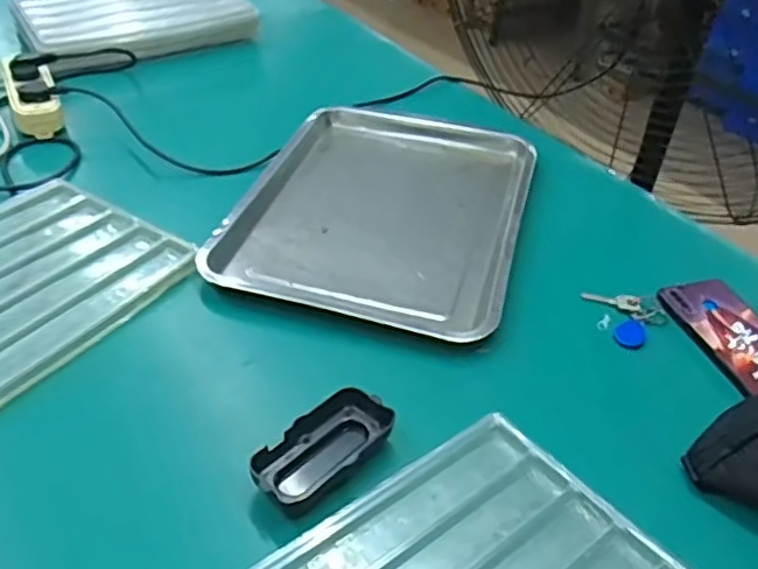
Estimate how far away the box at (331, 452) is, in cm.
51.7
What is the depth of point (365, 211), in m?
0.765
